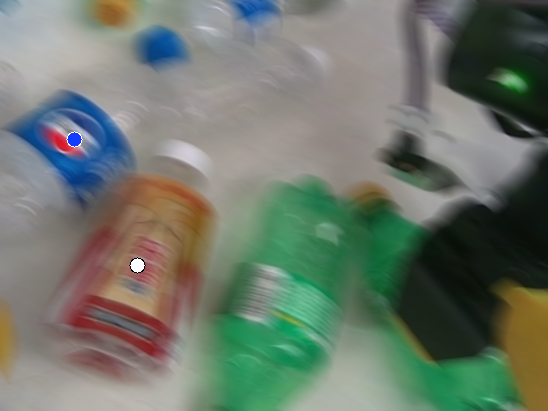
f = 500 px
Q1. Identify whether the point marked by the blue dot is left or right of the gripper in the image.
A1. Left

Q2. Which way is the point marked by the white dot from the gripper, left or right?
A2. Left

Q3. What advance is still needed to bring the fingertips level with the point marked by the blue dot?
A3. Approx. 163 mm

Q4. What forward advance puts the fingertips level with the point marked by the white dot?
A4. Approx. 114 mm

